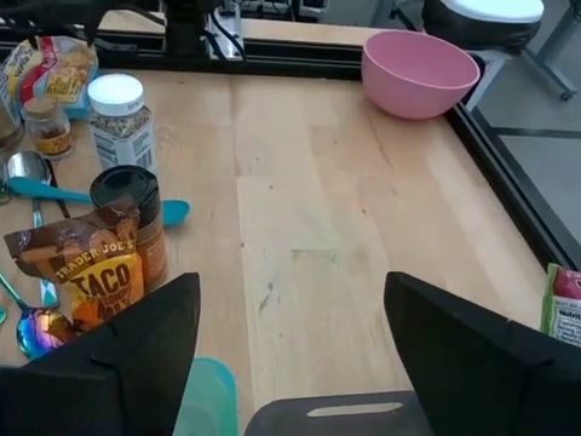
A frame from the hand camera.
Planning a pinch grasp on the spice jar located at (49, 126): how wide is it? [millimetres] about 39 mm
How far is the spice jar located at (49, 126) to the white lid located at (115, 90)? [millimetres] about 111 mm
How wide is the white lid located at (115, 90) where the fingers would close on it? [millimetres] about 43 mm
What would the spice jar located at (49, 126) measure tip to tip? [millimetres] about 62 mm
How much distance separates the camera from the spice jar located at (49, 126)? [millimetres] about 391 mm
